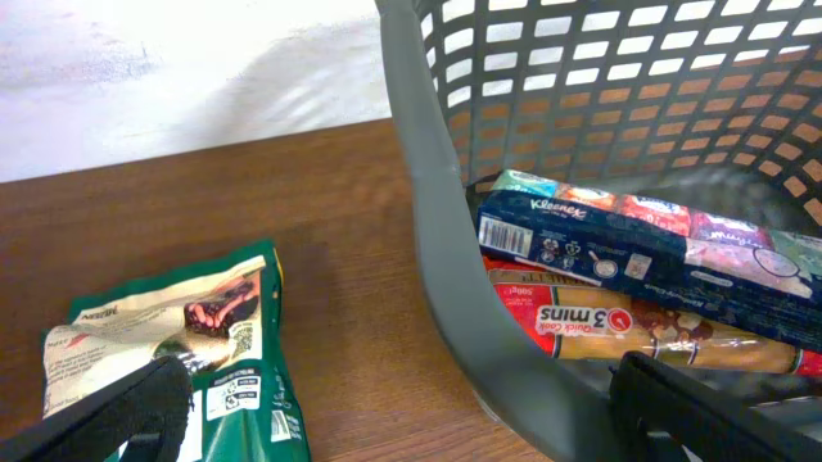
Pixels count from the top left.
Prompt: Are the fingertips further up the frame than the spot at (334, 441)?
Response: yes

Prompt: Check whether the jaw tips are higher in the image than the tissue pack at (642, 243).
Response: no

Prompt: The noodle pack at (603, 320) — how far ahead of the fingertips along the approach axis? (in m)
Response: 0.194

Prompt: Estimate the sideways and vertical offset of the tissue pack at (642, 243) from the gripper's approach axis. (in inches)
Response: right: 6.9, down: 2.9

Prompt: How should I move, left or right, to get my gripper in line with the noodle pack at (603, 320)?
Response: right

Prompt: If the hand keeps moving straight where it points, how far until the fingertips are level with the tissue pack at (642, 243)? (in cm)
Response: 20.6

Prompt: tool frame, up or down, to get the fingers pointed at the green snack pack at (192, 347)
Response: down

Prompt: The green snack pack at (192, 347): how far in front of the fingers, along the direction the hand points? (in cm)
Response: 17.4

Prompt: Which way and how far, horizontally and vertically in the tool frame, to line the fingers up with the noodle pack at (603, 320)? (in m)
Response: right: 0.152, down: 0.135

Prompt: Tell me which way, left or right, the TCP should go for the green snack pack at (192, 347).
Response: left

